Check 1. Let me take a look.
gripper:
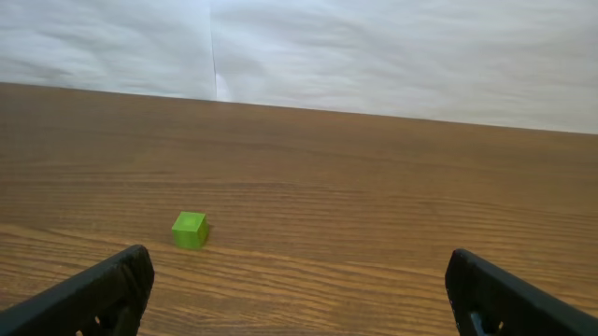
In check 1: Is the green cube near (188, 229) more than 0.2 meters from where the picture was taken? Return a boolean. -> true
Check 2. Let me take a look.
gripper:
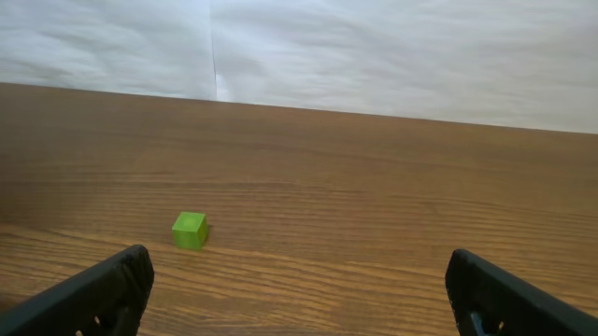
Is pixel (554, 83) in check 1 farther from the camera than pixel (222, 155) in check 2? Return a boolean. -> true
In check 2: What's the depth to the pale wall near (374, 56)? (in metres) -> 0.564 meters
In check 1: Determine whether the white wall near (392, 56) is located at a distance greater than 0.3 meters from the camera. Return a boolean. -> true
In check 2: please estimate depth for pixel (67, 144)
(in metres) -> 0.474 meters
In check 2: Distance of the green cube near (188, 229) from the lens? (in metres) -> 0.307 meters
